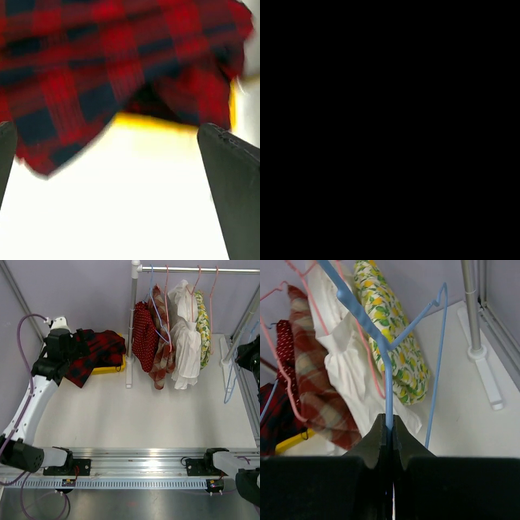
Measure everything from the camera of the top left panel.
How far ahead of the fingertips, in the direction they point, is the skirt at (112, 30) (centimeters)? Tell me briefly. About 21.9 cm along the axis.
